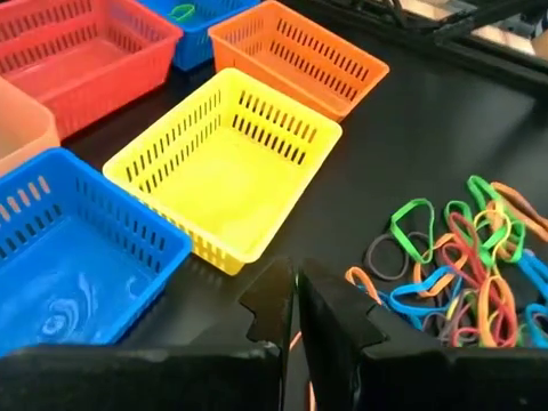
Which has the larger distance to the camera, point (524, 297) or point (177, 279)?

point (524, 297)

Could you figure out which of point (522, 338) and point (509, 225) is farther away?

point (509, 225)

Need depth of point (474, 150) from the camera. In cm, please.

42.7 cm

What is the distance between the camera and point (300, 223) in cm?

30.9 cm

How far is point (264, 166) from me, looking through this camera in cm?

33.0 cm

Using depth, how far is point (300, 223) from point (524, 297) in cm?

20.4 cm

